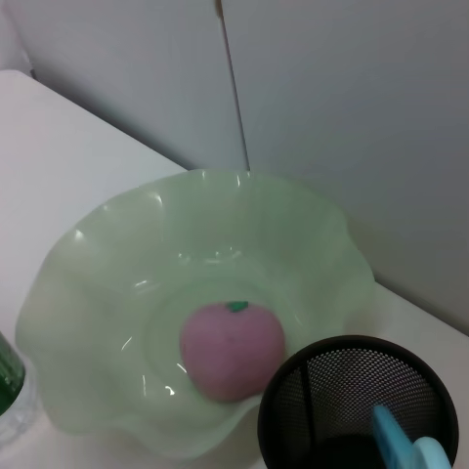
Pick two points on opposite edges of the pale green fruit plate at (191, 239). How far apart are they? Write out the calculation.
Actual size ≈ 21.5 cm
Edges: (51, 419), (308, 190)
Size in the image = sqrt((308 - 51)^2 + (419 - 190)^2) = 344 px
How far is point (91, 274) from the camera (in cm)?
40.8
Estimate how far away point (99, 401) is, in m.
0.356
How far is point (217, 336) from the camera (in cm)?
34.6
